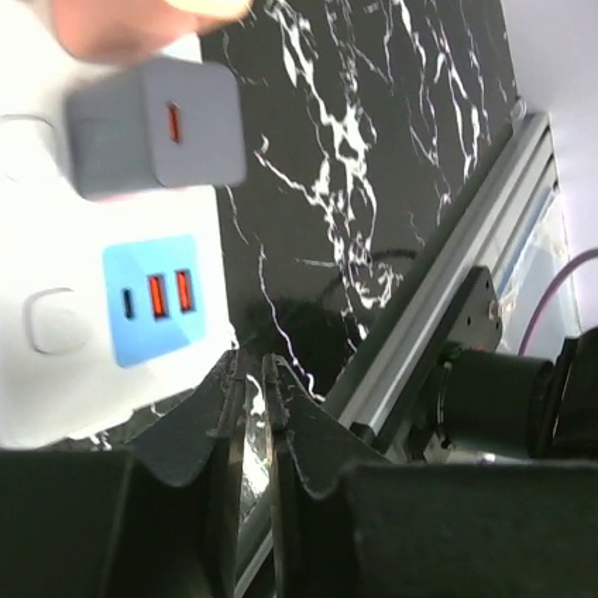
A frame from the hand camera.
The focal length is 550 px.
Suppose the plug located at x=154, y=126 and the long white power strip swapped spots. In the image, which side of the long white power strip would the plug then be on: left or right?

left

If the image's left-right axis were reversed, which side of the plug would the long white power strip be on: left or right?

right

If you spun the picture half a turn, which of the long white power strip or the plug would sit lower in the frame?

the plug

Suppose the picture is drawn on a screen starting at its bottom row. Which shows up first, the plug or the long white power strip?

the long white power strip

